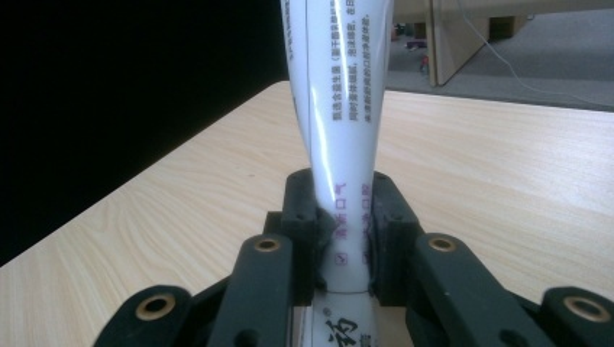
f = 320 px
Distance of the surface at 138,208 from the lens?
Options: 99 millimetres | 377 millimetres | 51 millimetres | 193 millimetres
377 millimetres
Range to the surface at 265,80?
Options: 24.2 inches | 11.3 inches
24.2 inches
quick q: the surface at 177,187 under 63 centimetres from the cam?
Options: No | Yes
Yes
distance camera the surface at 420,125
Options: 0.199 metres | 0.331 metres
0.331 metres
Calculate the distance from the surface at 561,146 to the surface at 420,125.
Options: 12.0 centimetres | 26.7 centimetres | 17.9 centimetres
12.0 centimetres
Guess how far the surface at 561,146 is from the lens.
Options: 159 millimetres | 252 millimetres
252 millimetres
